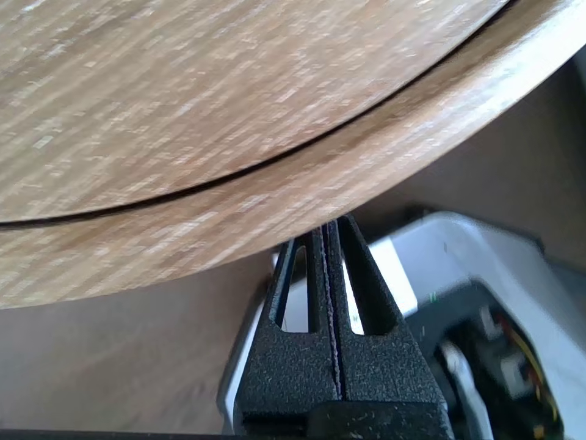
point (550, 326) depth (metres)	0.52
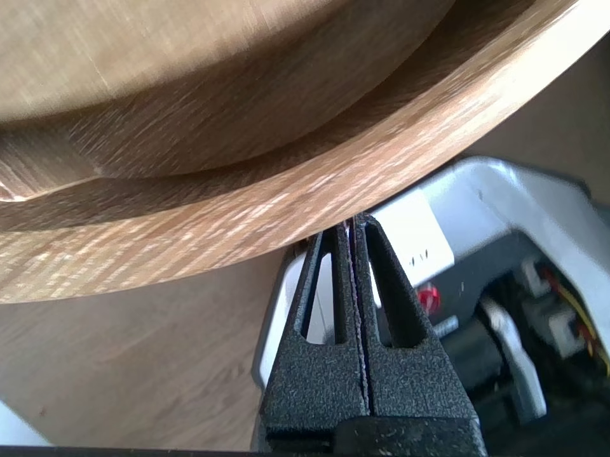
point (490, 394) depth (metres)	0.58
